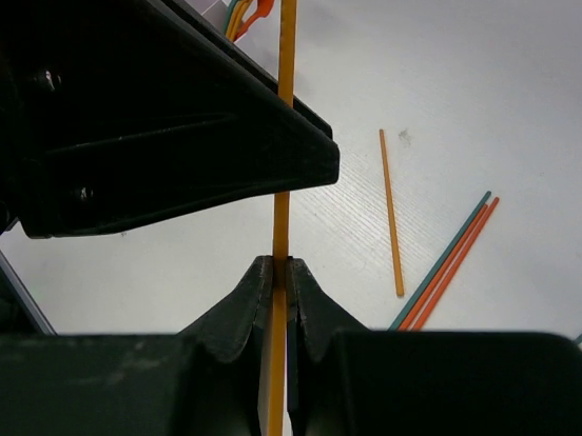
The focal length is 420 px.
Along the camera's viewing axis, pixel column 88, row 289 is 49.4cm out.
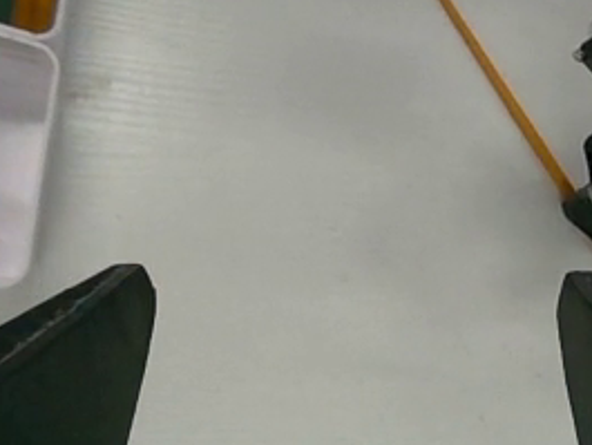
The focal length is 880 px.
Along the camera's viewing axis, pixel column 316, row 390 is 43.0cm out.
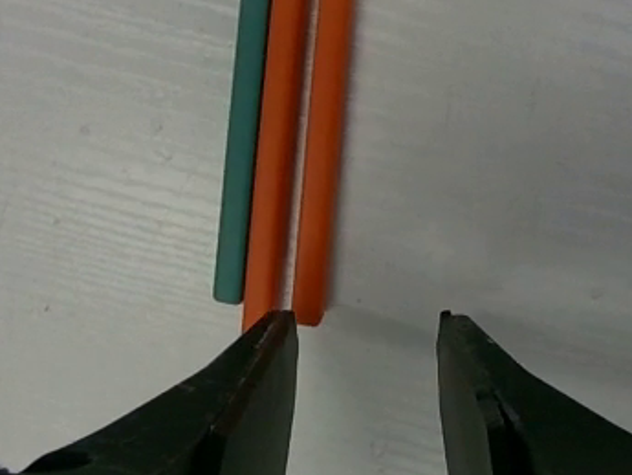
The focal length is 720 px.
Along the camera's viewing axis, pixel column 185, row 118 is 15.3cm out.
